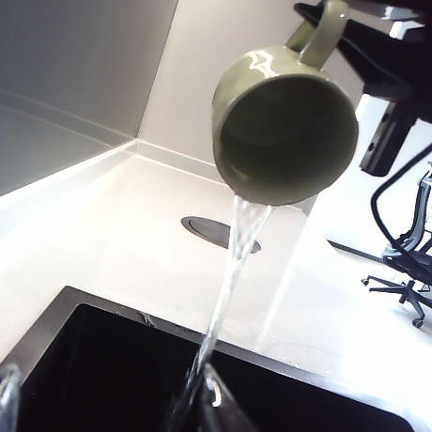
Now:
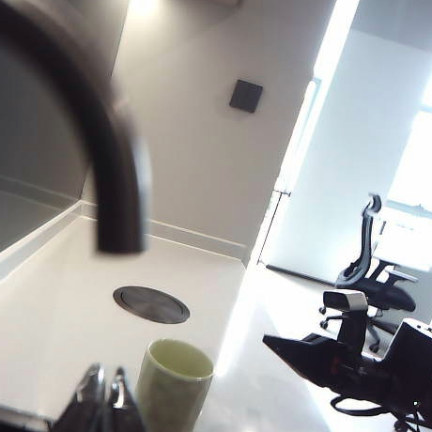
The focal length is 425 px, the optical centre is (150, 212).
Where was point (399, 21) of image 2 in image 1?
out of view
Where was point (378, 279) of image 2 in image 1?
[428, 253]
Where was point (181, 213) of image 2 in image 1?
hidden
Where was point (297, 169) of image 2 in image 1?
hidden
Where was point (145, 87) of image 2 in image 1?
[213, 18]
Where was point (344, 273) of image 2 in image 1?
[392, 245]
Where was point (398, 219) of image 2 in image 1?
out of view
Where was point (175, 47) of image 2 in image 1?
out of view
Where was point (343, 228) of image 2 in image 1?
[393, 199]
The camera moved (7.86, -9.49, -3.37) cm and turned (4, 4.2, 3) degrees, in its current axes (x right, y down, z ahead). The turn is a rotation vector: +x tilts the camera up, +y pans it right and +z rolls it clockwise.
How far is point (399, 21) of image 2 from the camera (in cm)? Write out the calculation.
In image 1: out of view, so can't triangulate
Estimated depth ≈ 343.0 cm
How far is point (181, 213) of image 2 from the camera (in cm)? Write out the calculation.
In image 1: hidden, so can't triangulate
Estimated depth ≈ 138.2 cm
